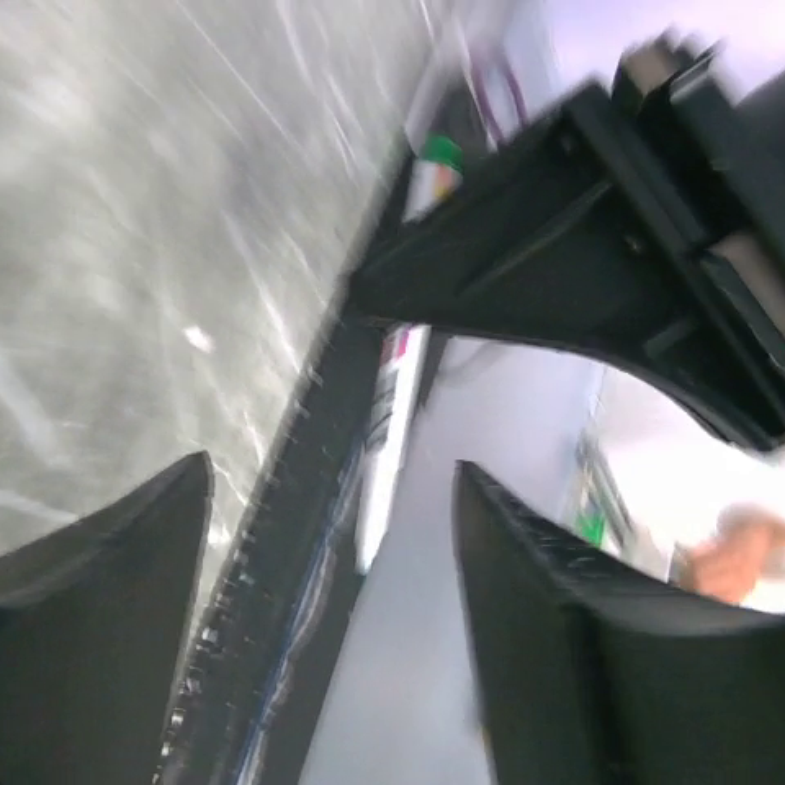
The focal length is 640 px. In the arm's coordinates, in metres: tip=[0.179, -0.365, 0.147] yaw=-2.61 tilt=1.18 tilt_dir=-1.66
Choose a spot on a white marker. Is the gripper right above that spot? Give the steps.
White marker: at (437, 170)
Going straight down, the gripper lands at: (36, 436)
Offset right in the image ≈ 0.257 m
Offset up in the image ≈ 0.159 m
Image right, in the arm's axes = (cos(yaw), sin(yaw)) = (cos(-2.61), sin(-2.61)) = (-0.862, -0.507)
Image up, in the arm's axes = (-sin(yaw), cos(yaw)) = (0.507, -0.862)
Move = offset right × image right + offset up × image up = 0.257 × (-0.862, -0.507) + 0.159 × (0.507, -0.862) = (-0.141, -0.267) m
Goal = tip + move = (0.179, -0.365) + (-0.141, -0.267) = (0.038, -0.632) m
Distance to move = √((-0.141)² + (-0.267)²) = 0.302 m
Lined up (within 0.02 m)? 0.302 ≥ 0.02, so no
